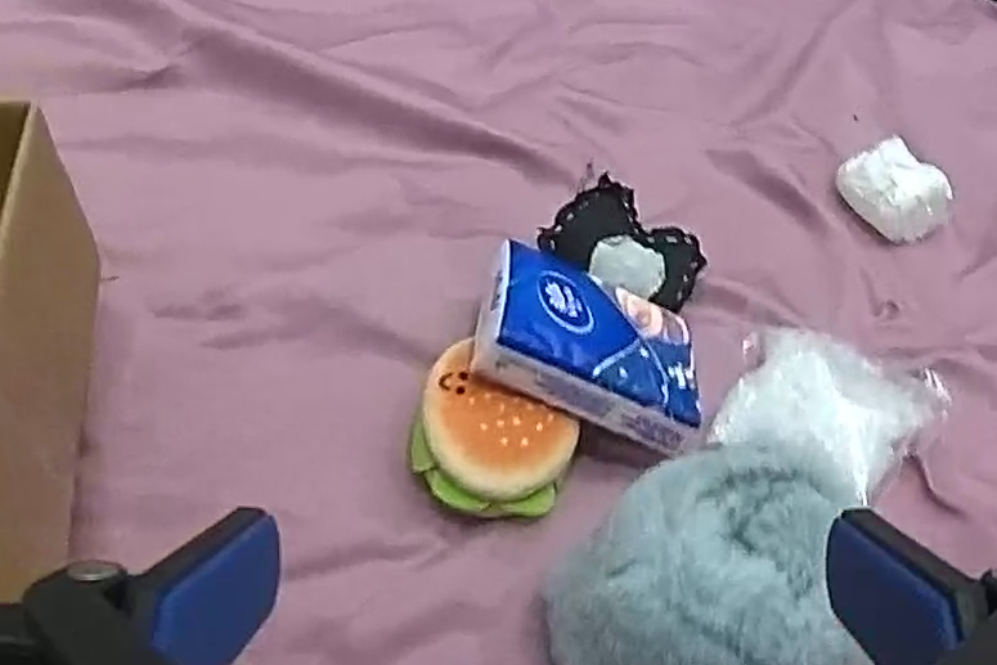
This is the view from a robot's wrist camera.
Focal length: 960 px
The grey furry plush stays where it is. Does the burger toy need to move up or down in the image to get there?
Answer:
down
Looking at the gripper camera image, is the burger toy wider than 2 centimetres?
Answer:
yep
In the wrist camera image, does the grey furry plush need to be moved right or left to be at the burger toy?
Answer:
left
